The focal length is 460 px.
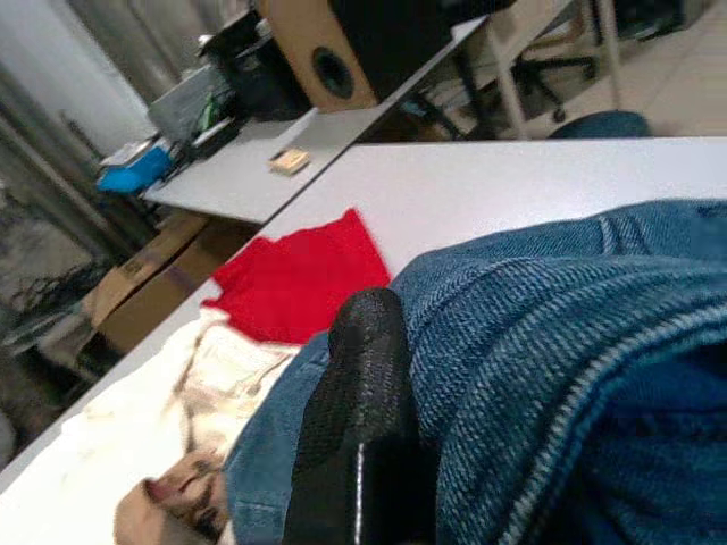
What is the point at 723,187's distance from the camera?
1.210 feet

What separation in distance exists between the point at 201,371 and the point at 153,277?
0.831 metres

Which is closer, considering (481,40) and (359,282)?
(359,282)

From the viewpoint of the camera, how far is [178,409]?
0.381 metres

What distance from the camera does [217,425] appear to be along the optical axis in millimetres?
359

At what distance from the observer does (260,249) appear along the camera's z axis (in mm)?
600

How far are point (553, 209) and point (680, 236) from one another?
13.83 inches

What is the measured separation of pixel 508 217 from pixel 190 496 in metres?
0.368

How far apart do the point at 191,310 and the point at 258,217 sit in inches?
8.37

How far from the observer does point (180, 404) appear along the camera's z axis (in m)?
0.386

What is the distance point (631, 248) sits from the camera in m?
0.113

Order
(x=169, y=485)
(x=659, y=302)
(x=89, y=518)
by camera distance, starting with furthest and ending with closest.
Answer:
(x=89, y=518) > (x=169, y=485) > (x=659, y=302)

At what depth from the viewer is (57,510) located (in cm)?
40.9

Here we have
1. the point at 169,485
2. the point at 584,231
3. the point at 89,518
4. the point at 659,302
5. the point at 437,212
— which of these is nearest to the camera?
the point at 659,302

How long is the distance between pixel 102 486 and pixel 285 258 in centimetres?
29.1

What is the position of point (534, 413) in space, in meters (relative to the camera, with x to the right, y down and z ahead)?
(0.020, 0.017, 0.055)

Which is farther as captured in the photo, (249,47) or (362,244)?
(249,47)

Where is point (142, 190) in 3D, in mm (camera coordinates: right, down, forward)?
(-579, -215, 1198)

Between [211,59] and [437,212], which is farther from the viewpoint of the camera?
[211,59]

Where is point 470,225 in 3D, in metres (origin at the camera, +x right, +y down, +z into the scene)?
(0.112, -0.049, 0.481)

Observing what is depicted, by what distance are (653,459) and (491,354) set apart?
0.103ft

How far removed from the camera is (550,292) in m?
0.062

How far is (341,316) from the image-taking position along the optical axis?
0.280ft
